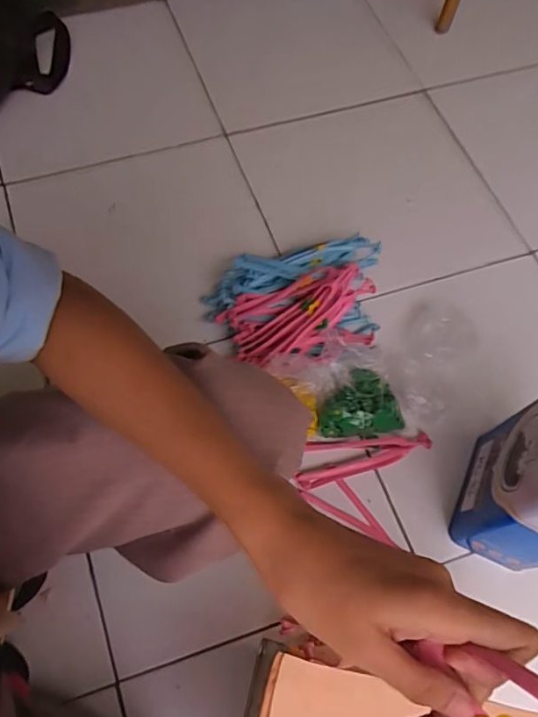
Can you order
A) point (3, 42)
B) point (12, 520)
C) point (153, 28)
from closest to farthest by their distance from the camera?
point (12, 520)
point (3, 42)
point (153, 28)

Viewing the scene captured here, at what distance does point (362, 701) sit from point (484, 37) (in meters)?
1.180

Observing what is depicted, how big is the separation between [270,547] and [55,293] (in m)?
0.183

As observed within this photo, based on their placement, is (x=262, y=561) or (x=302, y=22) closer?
(x=262, y=561)

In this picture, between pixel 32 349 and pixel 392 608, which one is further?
pixel 32 349

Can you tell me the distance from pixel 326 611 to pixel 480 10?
4.125 ft

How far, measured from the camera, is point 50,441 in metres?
0.340

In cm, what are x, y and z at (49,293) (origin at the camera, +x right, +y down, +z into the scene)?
(-12.4, -3.5, 28.9)

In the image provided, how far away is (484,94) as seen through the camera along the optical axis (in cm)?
107.7

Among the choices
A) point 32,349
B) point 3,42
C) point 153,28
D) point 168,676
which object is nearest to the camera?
point 32,349

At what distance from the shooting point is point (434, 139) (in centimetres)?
103.6

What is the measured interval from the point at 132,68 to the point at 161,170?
29.6cm

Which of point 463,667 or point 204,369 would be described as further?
point 204,369

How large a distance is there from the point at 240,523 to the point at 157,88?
1.046 m

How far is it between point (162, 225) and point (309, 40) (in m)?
0.449

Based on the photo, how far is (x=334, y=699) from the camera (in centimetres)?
37.8

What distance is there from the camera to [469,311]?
0.844m

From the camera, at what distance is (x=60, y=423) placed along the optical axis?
34.3 centimetres

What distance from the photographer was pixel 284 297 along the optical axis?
753 millimetres

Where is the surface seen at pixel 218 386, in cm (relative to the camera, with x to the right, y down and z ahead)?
(-3.2, 1.9, 32.1)

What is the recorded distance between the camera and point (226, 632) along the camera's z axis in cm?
60.1

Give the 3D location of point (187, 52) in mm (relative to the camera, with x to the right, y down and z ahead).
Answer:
(-158, -562, 1029)

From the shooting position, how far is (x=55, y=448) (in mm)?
338
